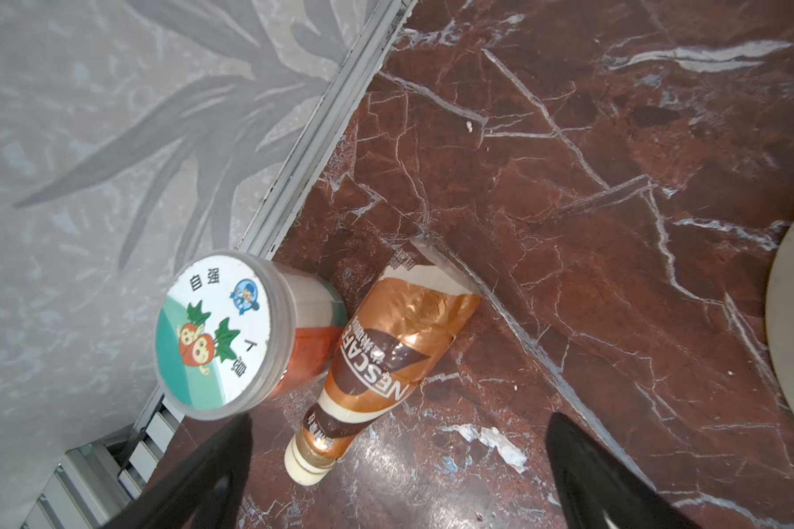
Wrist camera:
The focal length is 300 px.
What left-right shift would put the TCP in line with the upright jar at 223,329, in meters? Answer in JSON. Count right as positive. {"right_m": -0.090}
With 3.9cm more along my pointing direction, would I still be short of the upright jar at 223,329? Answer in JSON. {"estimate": true}
